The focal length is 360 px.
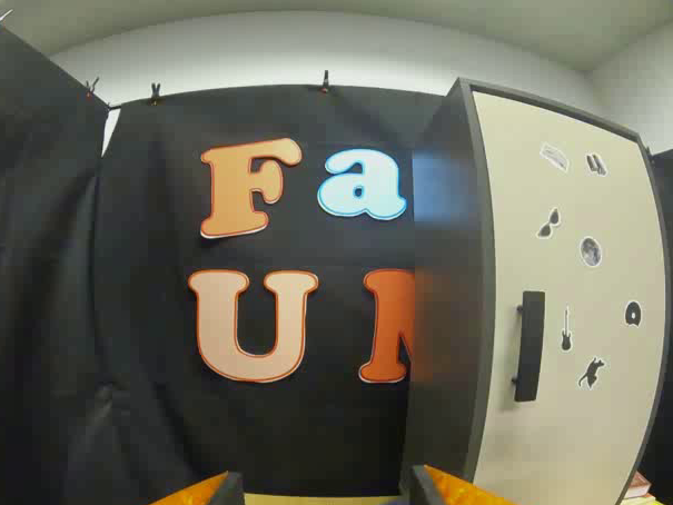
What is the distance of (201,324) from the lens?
2.725 feet

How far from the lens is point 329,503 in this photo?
66.9cm

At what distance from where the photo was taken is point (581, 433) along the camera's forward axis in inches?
13.36

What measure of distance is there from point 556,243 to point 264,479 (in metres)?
0.916

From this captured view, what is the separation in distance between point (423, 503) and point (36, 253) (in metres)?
0.882

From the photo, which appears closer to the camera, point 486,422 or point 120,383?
point 486,422

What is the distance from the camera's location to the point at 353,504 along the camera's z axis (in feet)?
2.190

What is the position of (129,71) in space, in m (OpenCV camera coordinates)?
(-0.744, -0.825, 1.015)

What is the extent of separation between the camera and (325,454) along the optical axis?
763mm

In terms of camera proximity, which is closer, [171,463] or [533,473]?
[533,473]

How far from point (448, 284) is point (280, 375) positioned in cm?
51.3

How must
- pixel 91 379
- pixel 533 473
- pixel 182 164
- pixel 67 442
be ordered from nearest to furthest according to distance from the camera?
pixel 533 473, pixel 67 442, pixel 91 379, pixel 182 164

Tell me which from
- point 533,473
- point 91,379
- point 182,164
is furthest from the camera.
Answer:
point 182,164

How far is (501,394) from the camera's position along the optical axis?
1.163 ft

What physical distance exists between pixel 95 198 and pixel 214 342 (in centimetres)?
58.6

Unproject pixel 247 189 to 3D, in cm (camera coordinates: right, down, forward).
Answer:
(-23.3, -19.6, 92.0)

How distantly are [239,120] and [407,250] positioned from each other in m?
0.651

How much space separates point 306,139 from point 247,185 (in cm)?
22.7

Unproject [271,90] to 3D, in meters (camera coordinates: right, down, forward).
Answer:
(-0.194, -0.596, 1.019)

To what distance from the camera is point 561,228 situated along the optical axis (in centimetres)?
39.6

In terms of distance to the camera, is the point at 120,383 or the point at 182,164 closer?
the point at 120,383

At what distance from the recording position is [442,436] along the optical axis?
43.8 centimetres

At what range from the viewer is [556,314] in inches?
14.65
